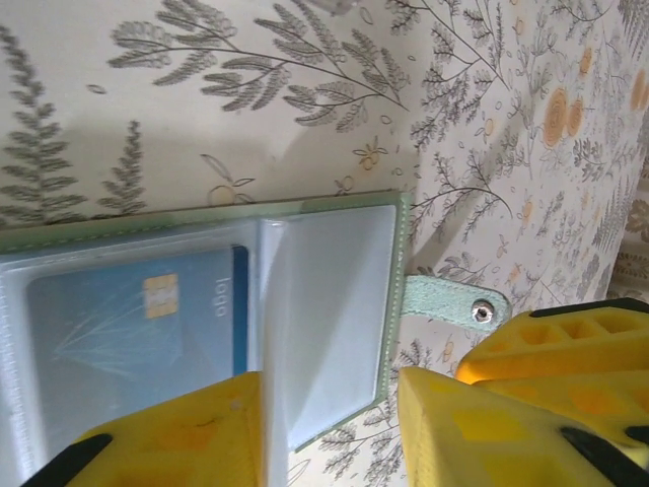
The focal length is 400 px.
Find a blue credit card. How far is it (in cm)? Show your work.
Pixel: (134, 335)
Edge pixels: (34, 356), (248, 323)
Size in the image = sqrt((248 - 34)**2 + (356 - 323)**2) = 217 px
Physical size ~ 5.4 cm
Depth = focal length * physical size / size in the image = 400 * 5.4 / 217 = 10.0 cm
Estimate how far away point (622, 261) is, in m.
0.578
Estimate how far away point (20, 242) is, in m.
0.084
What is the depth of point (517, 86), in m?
0.224
